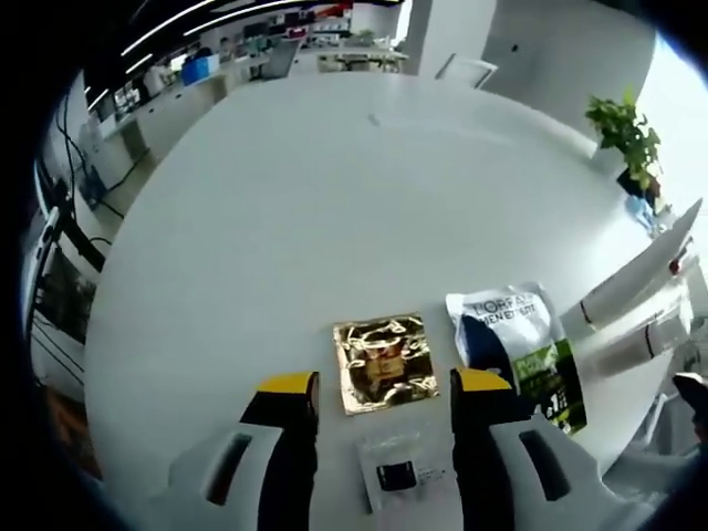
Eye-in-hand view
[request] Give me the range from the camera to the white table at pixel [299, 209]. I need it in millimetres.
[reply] 216 mm.
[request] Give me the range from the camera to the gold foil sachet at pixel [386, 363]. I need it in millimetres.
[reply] 148 mm.
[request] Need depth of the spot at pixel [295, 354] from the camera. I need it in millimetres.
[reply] 146 mm.
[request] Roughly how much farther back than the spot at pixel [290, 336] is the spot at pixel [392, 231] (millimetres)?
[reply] 57 mm.
